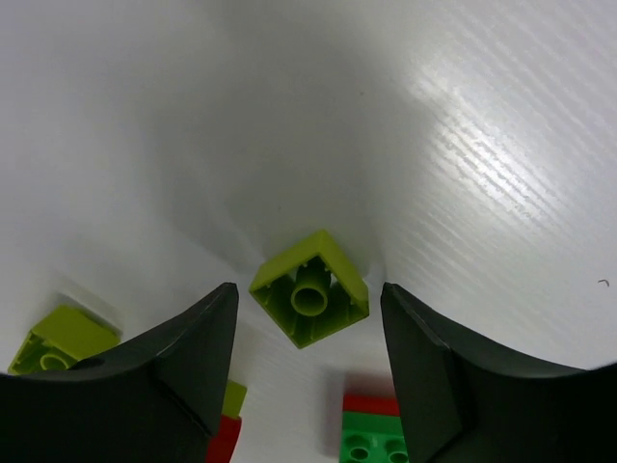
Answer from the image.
1. Give the 3D distance separating the table at column 463, row 145 and the surface at column 361, row 395. Answer in inches. Leave out the unit.
4.9
2. how far the green brick at column 378, row 439 from the surface at column 76, row 231
Answer in inches. Leave out the unit.
6.0
3. Compute the depth of the green brick at column 378, row 439 in camera coordinates. Answer in inches. Leave out the unit.
6.1
4. From the surface at column 135, row 406, how far is the surface at column 125, row 177? Answer in inches. Leave out the unit.
4.2
5. Guess how far the table at column 463, row 145 is from the lens. Answer in inches. Leave out the unit.
5.0
6. Identify the one closer to the camera: the surface at column 76, row 231 or the surface at column 188, row 425.
surface at column 188, row 425
7. Is the surface at column 361, row 395 or the surface at column 135, row 406 the nearer one?
surface at column 135, row 406
